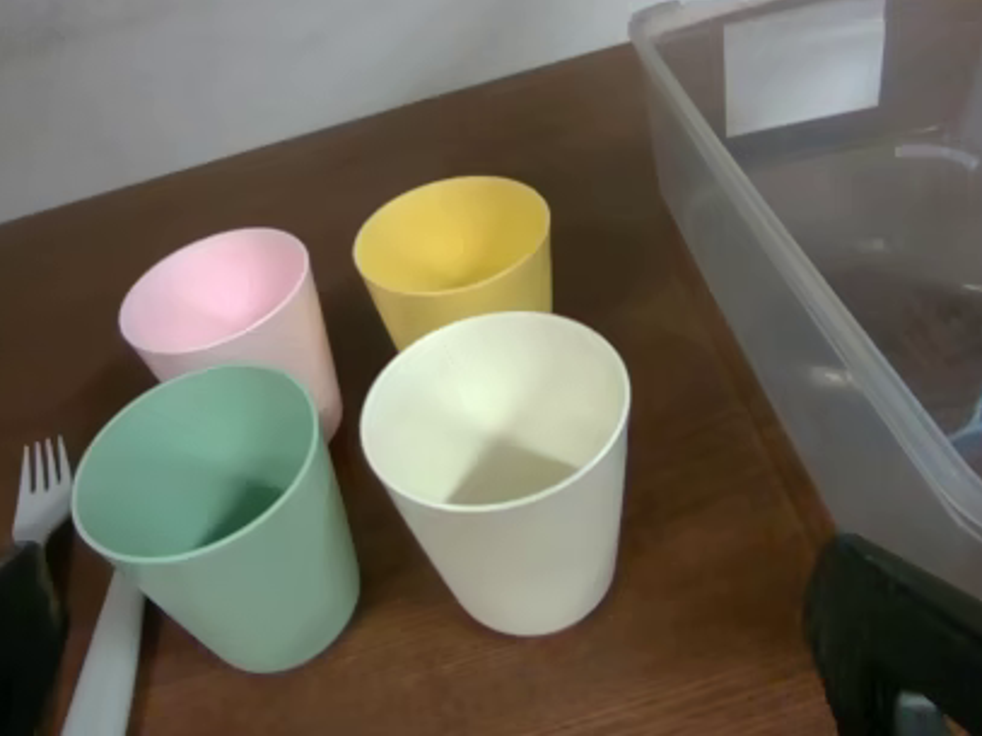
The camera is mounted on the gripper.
Should the end effector go left or right so it's aligned with the green cup at x=211, y=517?
left

Which way should I jog the tool to line it up with the pink cup at x=223, y=305, left or right?
left

tcp to the yellow cup at x=452, y=252 along the approach axis, how far
No need to be exact.
roughly 24 cm

Distance the end effector must still advance to draw level with the pink cup at x=223, y=305? No need to be exact.
roughly 23 cm

